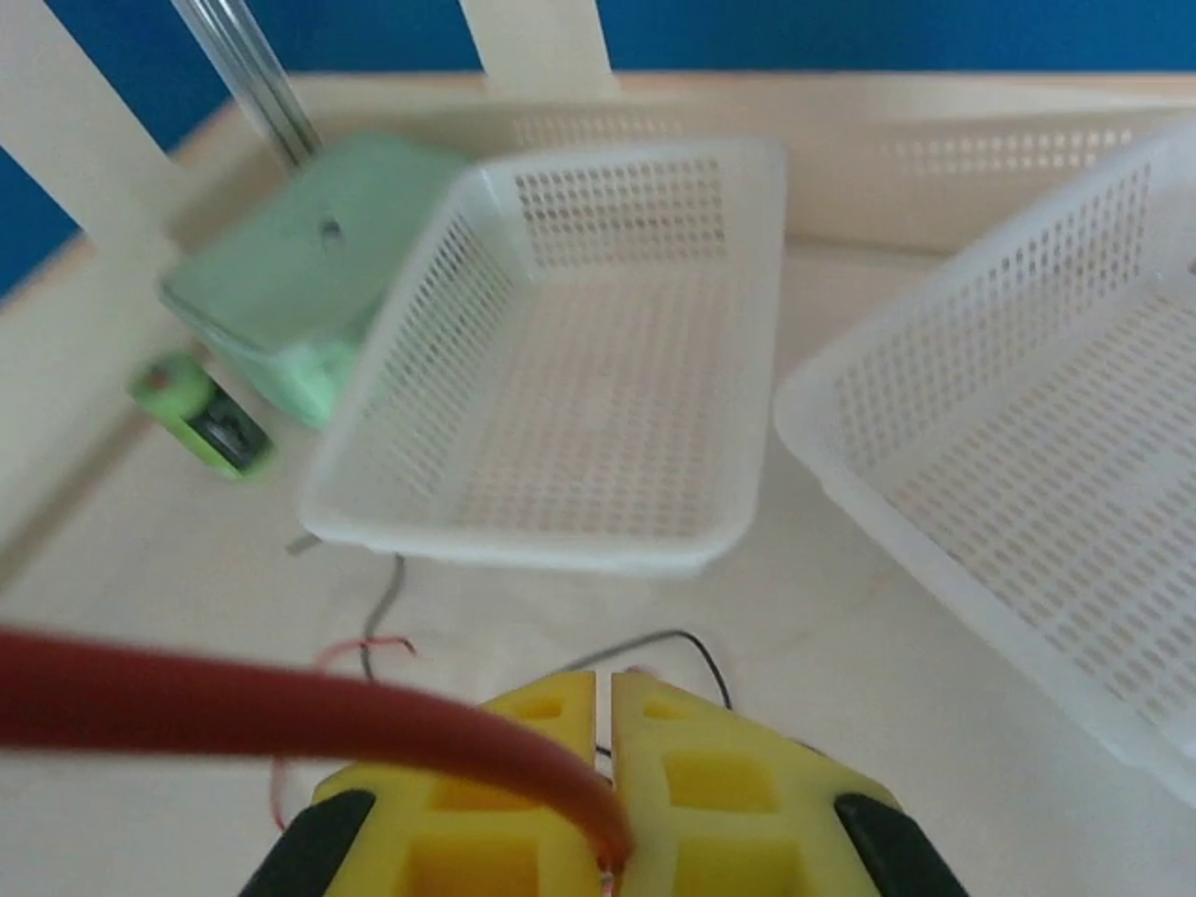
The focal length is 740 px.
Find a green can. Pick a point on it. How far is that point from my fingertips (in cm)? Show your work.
Where the fingertips would meet: at (604, 711), depth: about 9.4 cm
Green can: at (172, 387), depth: about 51.7 cm
Ahead = object depth - fingertip depth = 51.7 - 9.4 = 42.3 cm
Right of the fingertips: about -30.0 cm
Down from the fingertips: about -7.7 cm
Distance = sqrt(ahead^2 + right^2 + down^2) = sqrt(42.3^2 + (-30.0)^2 + (-7.7)^2) = 52.4 cm
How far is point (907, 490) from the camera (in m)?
0.441
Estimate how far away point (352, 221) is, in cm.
62.3
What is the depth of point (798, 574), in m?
0.433
